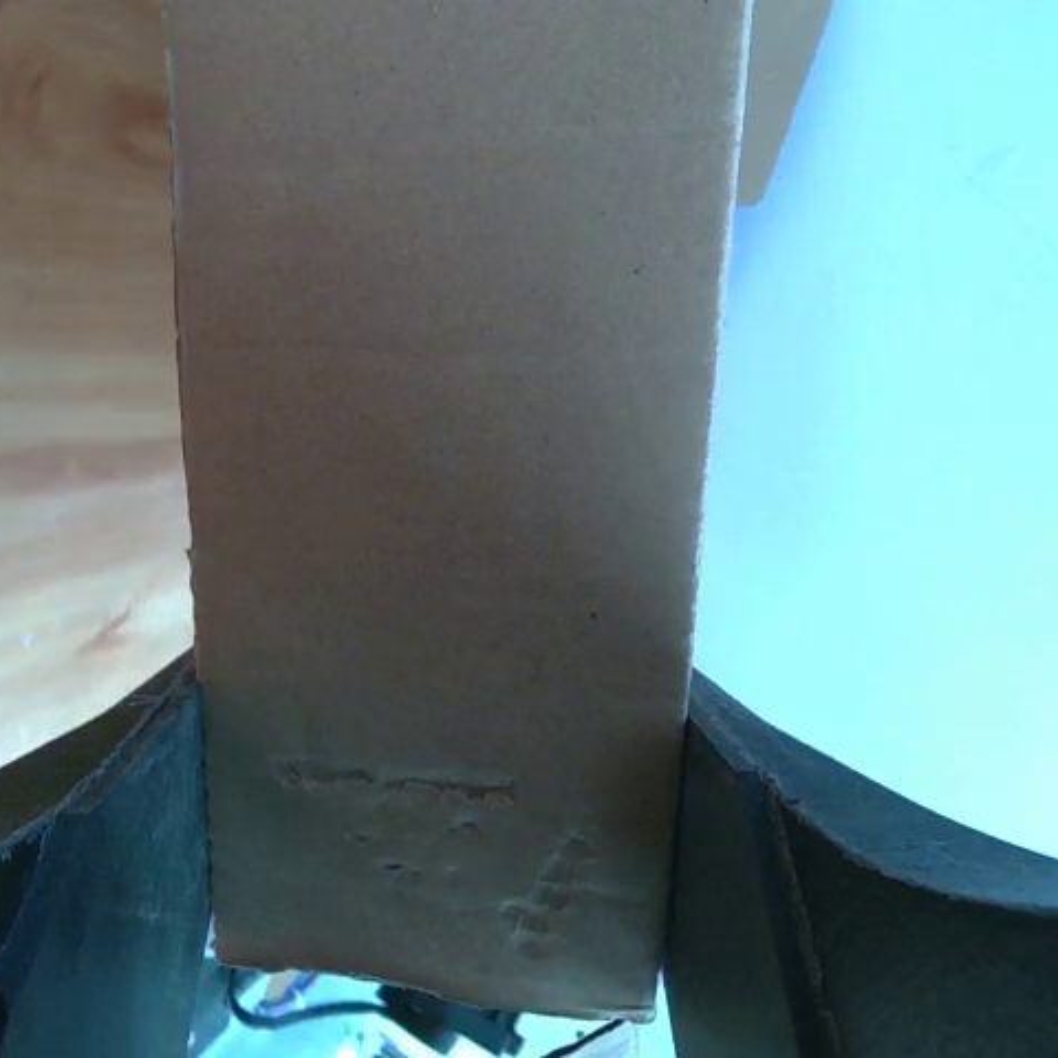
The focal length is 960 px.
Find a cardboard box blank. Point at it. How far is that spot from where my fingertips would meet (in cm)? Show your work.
Where the fingertips would meet: pixel (433, 650), depth ≈ 14.9 cm
Cardboard box blank: pixel (455, 177), depth ≈ 10.1 cm
Forward = object depth - fingertip depth = 10.1 - 14.9 = -4.8 cm
Right of the fingertips ≈ 0.3 cm
Down from the fingertips ≈ -5.6 cm
Straight-line distance = √(forward² + right² + down²) = √((-4.8)² + 0.3² + (-5.6)²) = 7.4 cm
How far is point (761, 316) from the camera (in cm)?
76.3
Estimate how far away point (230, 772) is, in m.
0.119
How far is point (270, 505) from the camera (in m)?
0.111
